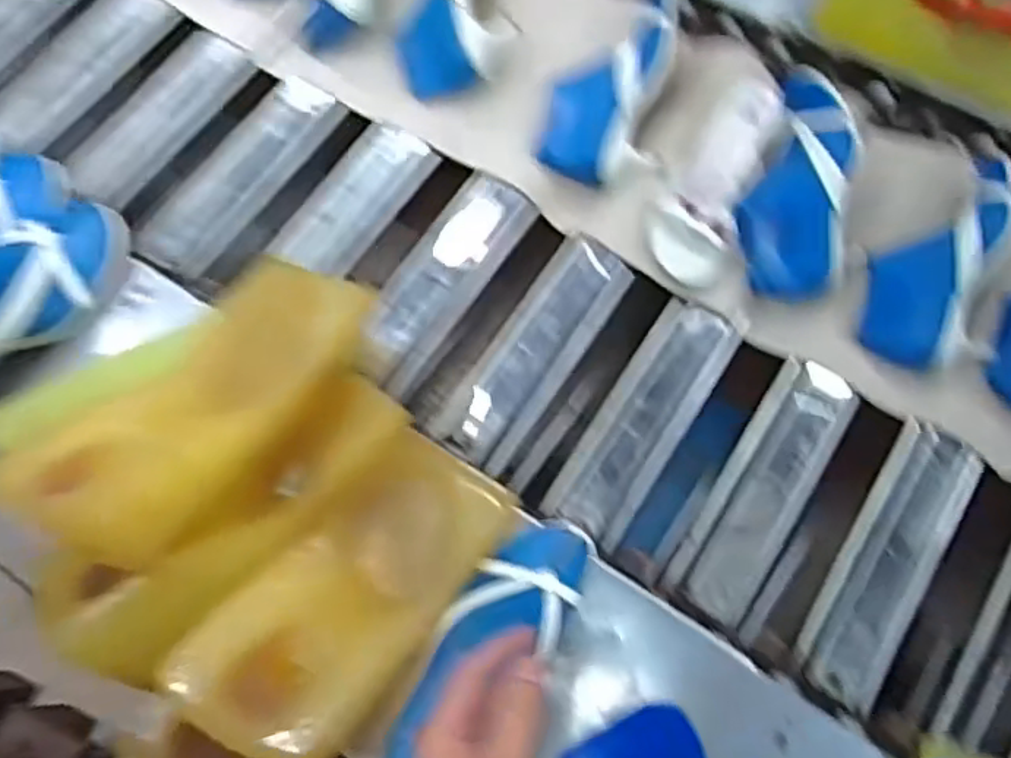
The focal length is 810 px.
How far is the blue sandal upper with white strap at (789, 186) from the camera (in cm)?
83.7
